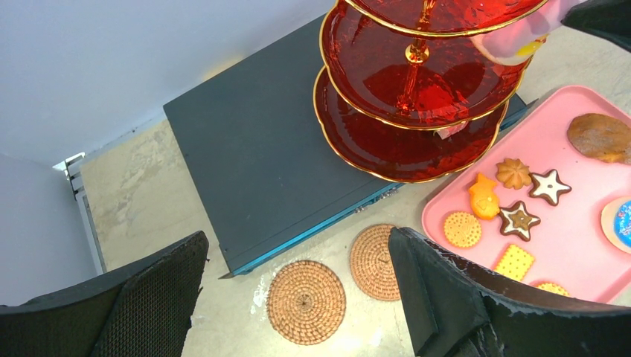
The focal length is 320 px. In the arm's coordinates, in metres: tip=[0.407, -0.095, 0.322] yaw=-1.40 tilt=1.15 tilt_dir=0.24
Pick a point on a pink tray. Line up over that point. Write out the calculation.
Pink tray: pixel (581, 263)
Where the gripper would land: (349, 267)
Error right in the image ≈ 0.286 m
Error up in the image ≈ 0.002 m
Image right, in the arm's axes = (cos(yaw), sin(yaw)) = (cos(-1.40), sin(-1.40)) = (0.170, -0.985)
Image up, in the arm's axes = (-sin(yaw), cos(yaw)) = (0.985, 0.170)
Move = error right * image right + error up * image up = 0.286 * (0.170, -0.985) + 0.002 * (0.985, 0.170) = (0.051, -0.281) m
Goal = tip + move = (0.407, -0.095) + (0.051, -0.281) = (0.458, -0.376) m
Length of the move = sqrt(0.051^2 + (-0.281)^2) = 0.286 m
Lined up to begin with (within 0.02 m)? 0.286 >= 0.02, so no
